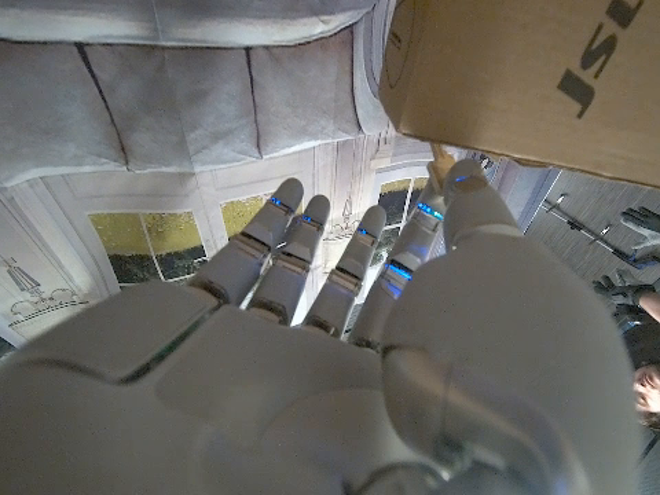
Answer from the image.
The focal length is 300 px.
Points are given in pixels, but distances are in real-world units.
pixel x=29, y=305 distance from pixel x=398, y=217: 715 millimetres
pixel x=44, y=263 distance from pixel x=19, y=48: 287 millimetres
pixel x=80, y=271 distance from pixel x=388, y=215: 601 millimetres
